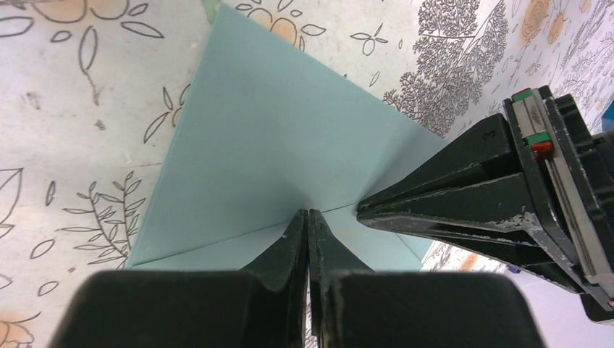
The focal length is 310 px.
### Pixel (x=422, y=134) or pixel (x=391, y=74), which one's closer?
Pixel (x=391, y=74).

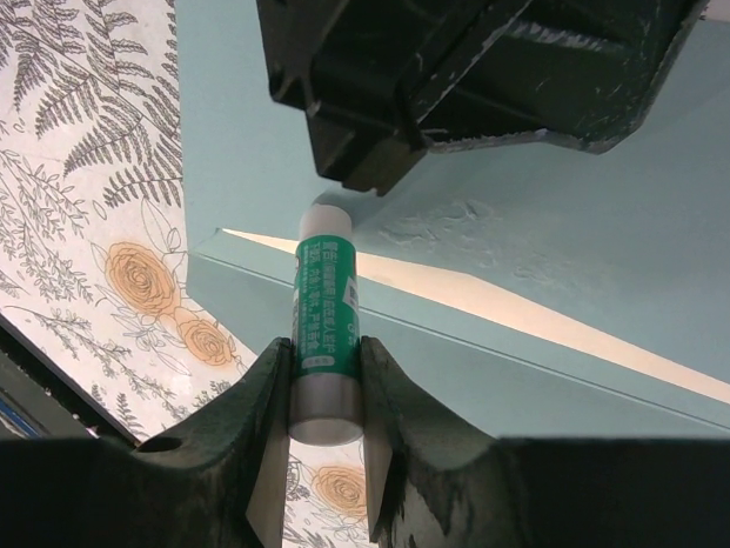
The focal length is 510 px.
### Pixel (x=696, y=78) or pixel (x=11, y=221), which one's closer?
Pixel (x=696, y=78).

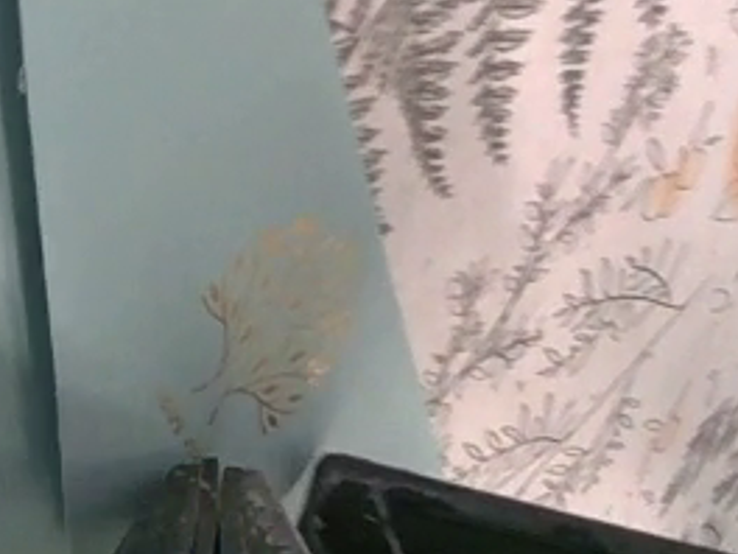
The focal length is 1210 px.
### Pixel (x=638, y=34) or pixel (x=719, y=334), which one's closer?
Pixel (x=638, y=34).

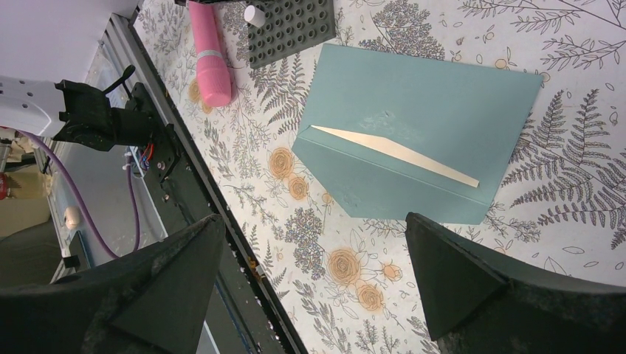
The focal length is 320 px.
### Pixel (x=32, y=275) or pixel (x=550, y=267), which one's closer?
Pixel (x=550, y=267).

